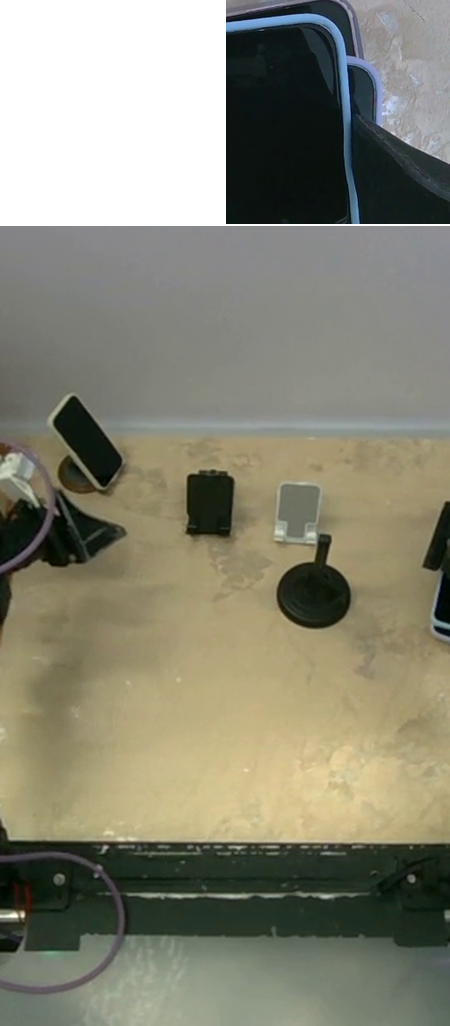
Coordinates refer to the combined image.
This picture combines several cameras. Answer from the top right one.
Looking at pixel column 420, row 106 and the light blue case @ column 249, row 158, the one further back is pixel column 420, row 106.
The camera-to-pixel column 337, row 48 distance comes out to 14 cm.
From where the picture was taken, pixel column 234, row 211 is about 14 cm away.
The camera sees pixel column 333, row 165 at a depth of 15 cm.
